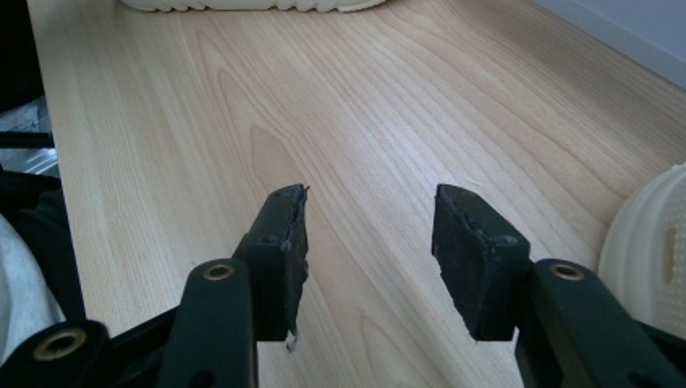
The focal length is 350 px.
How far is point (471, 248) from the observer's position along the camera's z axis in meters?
0.080

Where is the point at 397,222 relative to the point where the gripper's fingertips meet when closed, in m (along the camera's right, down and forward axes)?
(0.018, 0.005, 0.060)

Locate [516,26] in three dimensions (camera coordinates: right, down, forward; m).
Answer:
(0.103, -0.099, 0.205)

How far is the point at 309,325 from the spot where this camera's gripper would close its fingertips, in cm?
7.5

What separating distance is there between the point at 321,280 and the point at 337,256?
0.014 m

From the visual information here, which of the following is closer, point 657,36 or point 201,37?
point 657,36

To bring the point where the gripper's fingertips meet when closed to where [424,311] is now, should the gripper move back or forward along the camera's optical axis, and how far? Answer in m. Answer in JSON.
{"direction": "forward", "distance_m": 0.042}

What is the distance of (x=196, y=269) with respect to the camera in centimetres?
7.2

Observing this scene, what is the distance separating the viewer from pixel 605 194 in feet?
0.519

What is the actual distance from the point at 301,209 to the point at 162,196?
148 mm

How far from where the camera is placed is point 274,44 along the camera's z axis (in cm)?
23.9

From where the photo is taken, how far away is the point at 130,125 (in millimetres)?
236

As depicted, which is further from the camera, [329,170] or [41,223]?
[41,223]

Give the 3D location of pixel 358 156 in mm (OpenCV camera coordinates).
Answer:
(9, -21, 191)

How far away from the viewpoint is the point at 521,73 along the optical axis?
0.629ft

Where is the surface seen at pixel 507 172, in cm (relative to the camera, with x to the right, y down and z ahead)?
(8.1, -1.1, 17.2)

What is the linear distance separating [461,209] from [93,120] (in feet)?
0.864

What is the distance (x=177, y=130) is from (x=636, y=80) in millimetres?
261

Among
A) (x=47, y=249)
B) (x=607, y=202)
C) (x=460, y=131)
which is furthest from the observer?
(x=47, y=249)

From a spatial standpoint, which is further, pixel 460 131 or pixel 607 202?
pixel 460 131

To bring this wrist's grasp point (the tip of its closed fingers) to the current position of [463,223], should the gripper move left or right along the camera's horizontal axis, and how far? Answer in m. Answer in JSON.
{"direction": "right", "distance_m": 0.020}

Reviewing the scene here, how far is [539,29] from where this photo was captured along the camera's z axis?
0.659ft

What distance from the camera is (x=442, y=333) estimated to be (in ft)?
0.489

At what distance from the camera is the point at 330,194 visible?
0.185 meters

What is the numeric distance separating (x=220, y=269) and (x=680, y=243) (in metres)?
0.138

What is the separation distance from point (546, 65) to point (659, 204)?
9.8 cm

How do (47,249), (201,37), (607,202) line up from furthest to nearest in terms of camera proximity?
(201,37) → (47,249) → (607,202)
